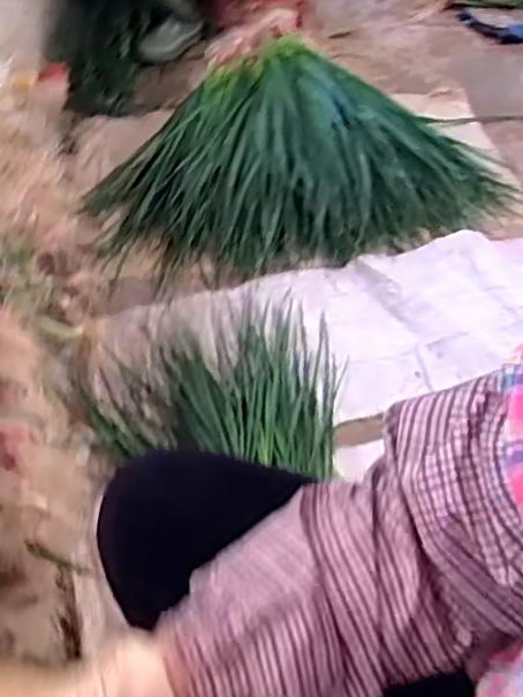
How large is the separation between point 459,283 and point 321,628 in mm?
930

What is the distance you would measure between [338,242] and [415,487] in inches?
35.75

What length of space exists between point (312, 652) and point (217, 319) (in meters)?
0.831

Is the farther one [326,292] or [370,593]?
[326,292]

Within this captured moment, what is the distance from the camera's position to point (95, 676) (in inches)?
15.43

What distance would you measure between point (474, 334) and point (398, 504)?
2.681 ft

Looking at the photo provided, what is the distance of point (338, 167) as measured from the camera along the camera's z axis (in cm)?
127.5

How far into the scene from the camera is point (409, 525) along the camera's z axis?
1.381ft

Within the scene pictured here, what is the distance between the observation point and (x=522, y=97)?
1.657 meters

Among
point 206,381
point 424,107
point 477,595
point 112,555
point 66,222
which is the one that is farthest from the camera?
point 424,107

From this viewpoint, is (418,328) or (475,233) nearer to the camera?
(418,328)

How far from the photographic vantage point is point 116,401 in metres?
1.112

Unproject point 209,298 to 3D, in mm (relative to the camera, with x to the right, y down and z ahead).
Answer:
(-90, -85, 1214)

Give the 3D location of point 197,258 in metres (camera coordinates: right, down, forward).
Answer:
(-0.115, -0.162, 1.280)

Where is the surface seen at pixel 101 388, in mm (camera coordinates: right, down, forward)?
(-245, 61, 1098)

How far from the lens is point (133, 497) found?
0.532 m

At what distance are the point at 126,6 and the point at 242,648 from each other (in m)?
1.568

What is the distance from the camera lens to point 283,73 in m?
1.419

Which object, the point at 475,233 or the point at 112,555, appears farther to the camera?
the point at 475,233

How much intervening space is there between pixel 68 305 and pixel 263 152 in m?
0.555

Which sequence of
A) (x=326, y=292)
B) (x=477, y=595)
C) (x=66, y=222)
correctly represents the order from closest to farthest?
(x=477, y=595), (x=66, y=222), (x=326, y=292)

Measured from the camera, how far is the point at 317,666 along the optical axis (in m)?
0.406

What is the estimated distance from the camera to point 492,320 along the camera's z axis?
1205 millimetres
